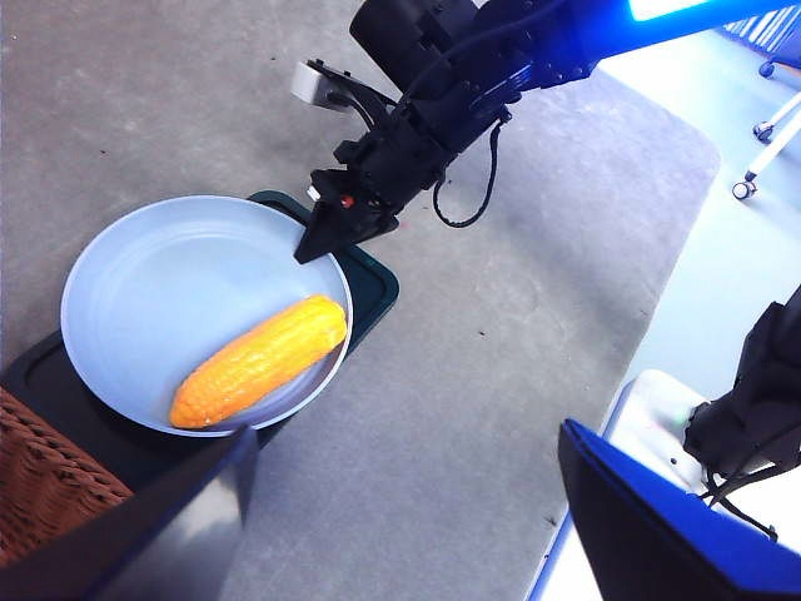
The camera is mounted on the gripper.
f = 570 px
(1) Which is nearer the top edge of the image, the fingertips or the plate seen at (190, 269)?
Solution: The plate seen at (190, 269).
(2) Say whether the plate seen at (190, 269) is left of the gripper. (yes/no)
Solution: Yes.
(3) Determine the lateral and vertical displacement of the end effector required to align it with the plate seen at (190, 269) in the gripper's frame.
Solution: Left: 180 mm, down: 68 mm.
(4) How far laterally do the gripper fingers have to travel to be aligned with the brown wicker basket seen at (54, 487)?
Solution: Left: 197 mm.
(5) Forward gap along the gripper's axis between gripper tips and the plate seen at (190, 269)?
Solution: Roughly 341 mm.
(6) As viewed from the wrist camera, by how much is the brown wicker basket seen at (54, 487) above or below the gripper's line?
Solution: Down: 136 mm.
